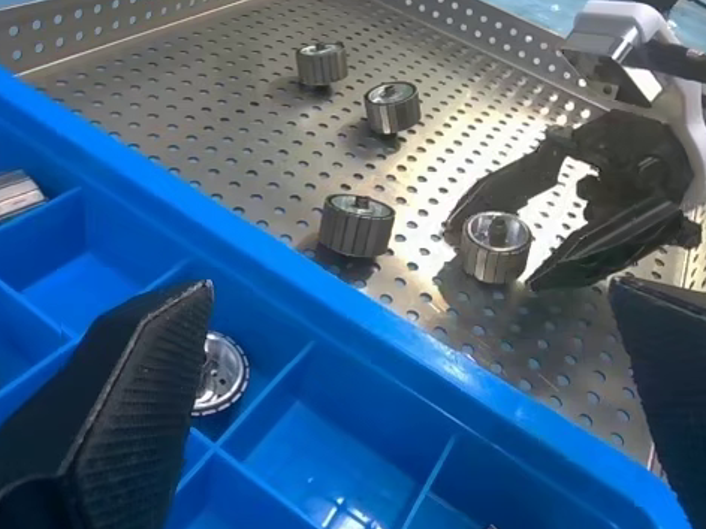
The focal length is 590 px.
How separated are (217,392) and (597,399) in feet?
0.577

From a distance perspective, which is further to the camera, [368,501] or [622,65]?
[622,65]

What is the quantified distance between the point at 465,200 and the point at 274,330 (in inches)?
6.35

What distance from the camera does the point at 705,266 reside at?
327 millimetres

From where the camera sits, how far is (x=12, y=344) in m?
0.199

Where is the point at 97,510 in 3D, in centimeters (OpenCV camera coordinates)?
(-2.7, 2.6, 6.2)

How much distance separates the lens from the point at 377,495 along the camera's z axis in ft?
0.664

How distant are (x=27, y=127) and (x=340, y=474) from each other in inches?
7.16

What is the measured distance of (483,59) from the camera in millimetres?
525

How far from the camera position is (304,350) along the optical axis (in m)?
0.199

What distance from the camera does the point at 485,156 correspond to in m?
0.402

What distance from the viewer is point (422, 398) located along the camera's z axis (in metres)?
0.190

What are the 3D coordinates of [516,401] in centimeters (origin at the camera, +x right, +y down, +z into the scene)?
(5.1, 4.3, 18.3)

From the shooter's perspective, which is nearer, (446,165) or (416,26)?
(446,165)

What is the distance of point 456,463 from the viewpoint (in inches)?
7.67

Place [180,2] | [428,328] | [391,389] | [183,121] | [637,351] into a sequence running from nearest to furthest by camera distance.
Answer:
[637,351] → [391,389] → [428,328] → [183,121] → [180,2]

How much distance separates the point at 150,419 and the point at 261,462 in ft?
0.435

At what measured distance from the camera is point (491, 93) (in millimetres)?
476

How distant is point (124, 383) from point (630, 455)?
0.238 metres

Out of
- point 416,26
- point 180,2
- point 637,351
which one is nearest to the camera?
point 637,351

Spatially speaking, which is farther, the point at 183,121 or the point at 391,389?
the point at 183,121

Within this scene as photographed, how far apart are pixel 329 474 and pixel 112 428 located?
14.8 cm

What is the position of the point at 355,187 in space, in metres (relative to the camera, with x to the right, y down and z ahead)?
(0.001, -0.045, 0.340)
